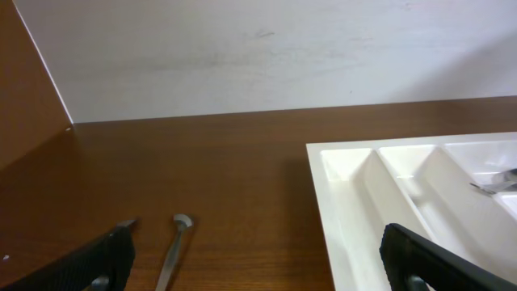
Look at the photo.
(1) How far to the side of the end effector does the metal spoon located at (x=182, y=219) lie?
1) 0.10 meters left
2) 0.10 meters right
Solution: 1
(2) Approach-axis distance from fingertips to the metal spoon located at (x=182, y=219), please.
1) 0.54 meters
2) 0.19 meters
3) 0.91 meters
4) 0.32 meters
Solution: 2
